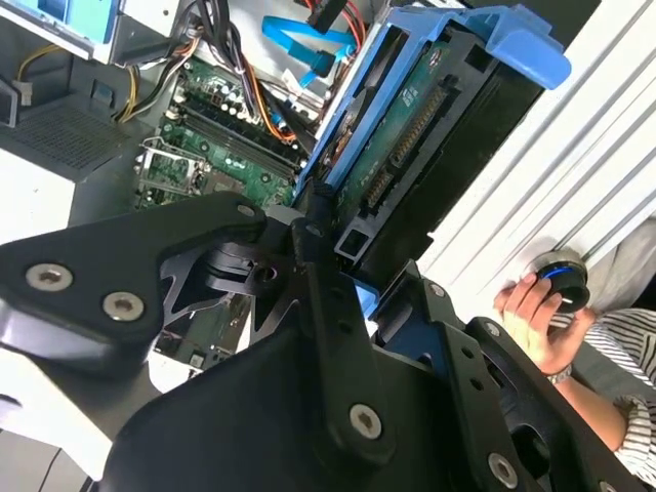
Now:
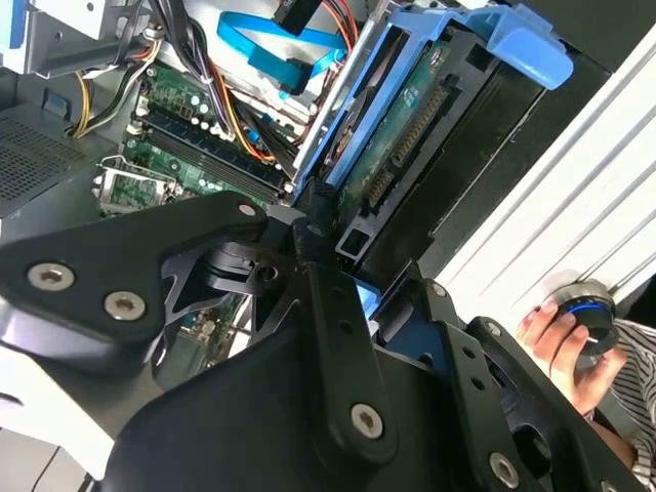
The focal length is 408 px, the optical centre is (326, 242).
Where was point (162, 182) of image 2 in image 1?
[193, 161]
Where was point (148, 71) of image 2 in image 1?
[185, 64]
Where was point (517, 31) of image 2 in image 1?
moved
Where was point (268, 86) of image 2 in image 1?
[289, 76]
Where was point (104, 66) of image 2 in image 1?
[157, 59]
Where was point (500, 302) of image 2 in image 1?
[487, 270]
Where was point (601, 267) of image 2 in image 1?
[575, 235]
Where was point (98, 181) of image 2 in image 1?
[140, 160]
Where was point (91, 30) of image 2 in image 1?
[164, 29]
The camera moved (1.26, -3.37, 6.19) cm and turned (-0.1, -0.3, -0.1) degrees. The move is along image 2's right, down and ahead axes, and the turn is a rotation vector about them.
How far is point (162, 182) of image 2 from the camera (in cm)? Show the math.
In image 1: (193, 161)
Lens distortion: small
Corrected for the turn = (193, 161) rotated by (0.1, 0.3, 0.1) degrees = (195, 160)
Disparity in x = 195 − 162 = 33 px
Pixels from centre = 195 − 326 = -131 px
Depth = (focal length × move right − pixels from centre × move ahead) / disparity = (408 × 1.26 − (-131) × 6.19) / 33 = (514.08 − (-810.89)) / 33 = 1324.97 / 33 = 40.2 cm
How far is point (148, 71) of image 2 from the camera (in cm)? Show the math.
In image 1: (185, 64)
Lens distortion: small
Corrected for the turn = (185, 64) rotated by (0.1, 0.3, 0.1) degrees = (188, 63)
Disparity in x = 188 − 148 = 40 px
Pixels from centre = 188 − 326 = -138 px
Depth = (focal length × move right − pixels from centre × move ahead) / disparity = (408 × 1.26 − (-138) × 6.19) / 40 = (514.08 − (-854.22)) / 40 = 1368.3 / 40 = 34.2 cm
